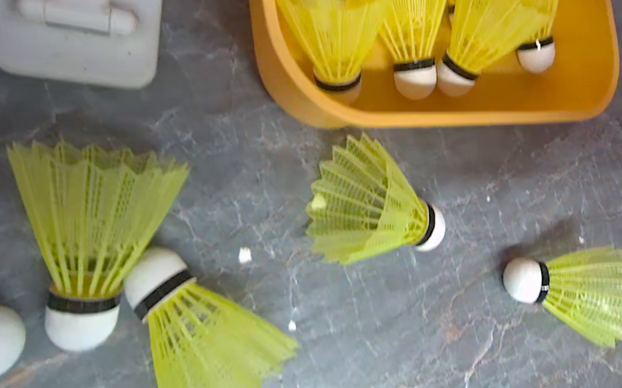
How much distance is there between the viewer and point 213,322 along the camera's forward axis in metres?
0.225

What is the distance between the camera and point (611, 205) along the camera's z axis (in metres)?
0.375

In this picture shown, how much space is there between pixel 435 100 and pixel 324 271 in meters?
0.128

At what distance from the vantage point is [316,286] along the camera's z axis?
281 mm

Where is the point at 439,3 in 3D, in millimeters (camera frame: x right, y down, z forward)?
(74, -103, 266)

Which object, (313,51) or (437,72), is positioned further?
(437,72)

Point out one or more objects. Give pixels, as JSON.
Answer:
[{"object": "orange-yellow storage box", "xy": [453, 116]}]

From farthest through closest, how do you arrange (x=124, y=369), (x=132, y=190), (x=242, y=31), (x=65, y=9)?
(x=242, y=31), (x=124, y=369), (x=65, y=9), (x=132, y=190)

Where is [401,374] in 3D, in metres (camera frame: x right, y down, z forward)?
(0.056, 0.098, 0.296)

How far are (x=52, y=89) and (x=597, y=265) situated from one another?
0.326 metres

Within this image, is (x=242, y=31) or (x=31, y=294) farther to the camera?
(x=242, y=31)

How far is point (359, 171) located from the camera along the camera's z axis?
27.0cm

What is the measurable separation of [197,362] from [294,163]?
110mm

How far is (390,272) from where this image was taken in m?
0.298

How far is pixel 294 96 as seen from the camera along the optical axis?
0.779 ft

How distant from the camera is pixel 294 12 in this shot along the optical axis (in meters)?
0.221

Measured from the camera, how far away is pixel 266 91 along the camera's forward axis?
27.9 centimetres

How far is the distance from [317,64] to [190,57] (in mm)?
68
